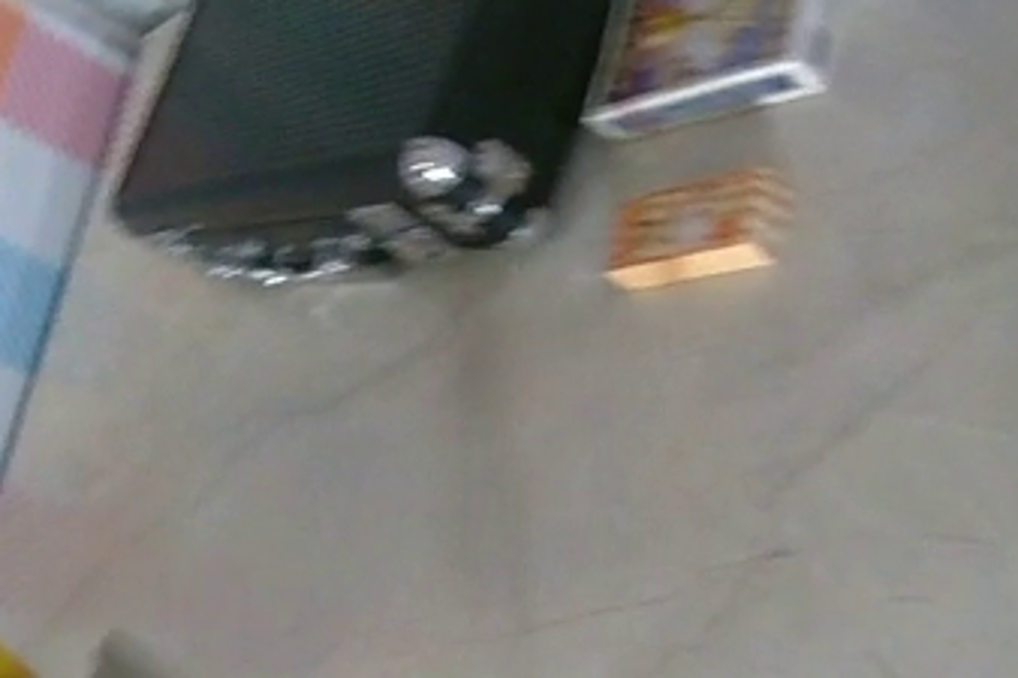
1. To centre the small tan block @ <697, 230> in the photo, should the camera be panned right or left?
right
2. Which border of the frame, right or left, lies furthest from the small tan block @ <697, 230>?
left
